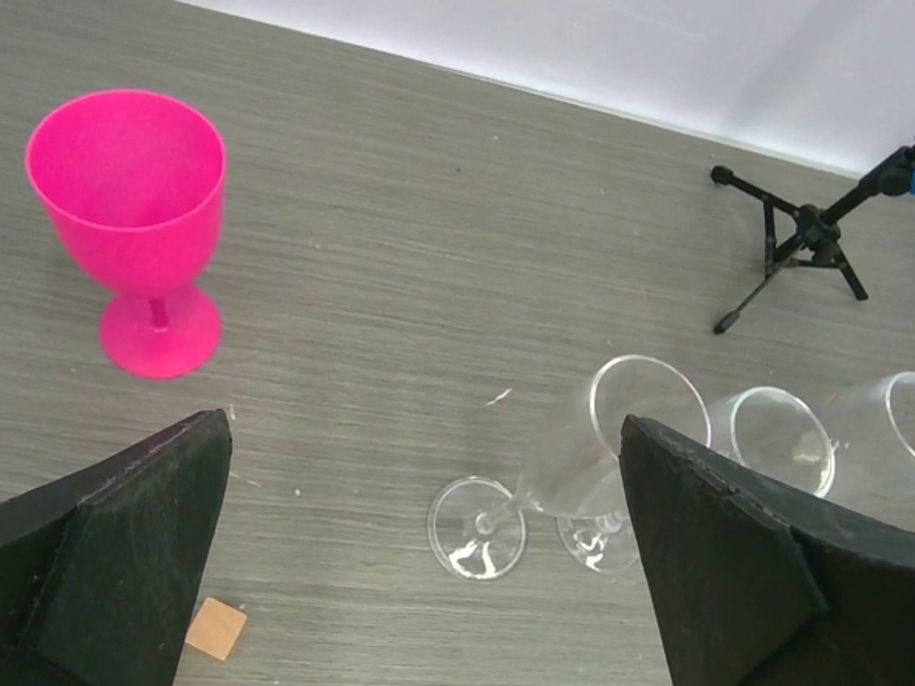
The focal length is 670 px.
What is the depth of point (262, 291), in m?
0.475
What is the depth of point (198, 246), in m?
0.325
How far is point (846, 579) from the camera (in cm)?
6.9
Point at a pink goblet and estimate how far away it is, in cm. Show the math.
Location: (127, 149)
Opposite edges: (75, 260), (221, 196)
Apparent size = √((221 - 75)² + (260 - 196)²) = 159 px
True size ≈ 7.4 cm
Depth = focal length · true size / apparent size = 670 · 7.4 / 159 = 31.2 cm
